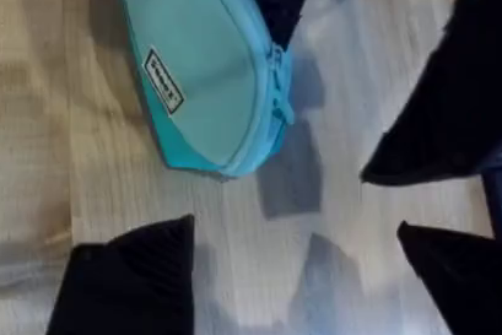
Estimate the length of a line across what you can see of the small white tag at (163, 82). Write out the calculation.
True span ≈ 3.2 cm
Edge pixels: (148, 54), (177, 107)
Span in the image = √((177 - 148)² + (107 - 54)²) = 60 px
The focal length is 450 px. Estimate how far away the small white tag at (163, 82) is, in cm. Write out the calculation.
Distance = focal length × true span / span in the image = 450 × 3.2 / 60 = 24.0 cm
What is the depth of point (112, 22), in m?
0.279
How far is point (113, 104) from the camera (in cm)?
27.1
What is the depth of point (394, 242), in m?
0.303
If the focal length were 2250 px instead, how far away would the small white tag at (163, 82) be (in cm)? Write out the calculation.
Distance = focal length × true span / span in the image = 2250 × 3.2 / 60 = 120.0 cm
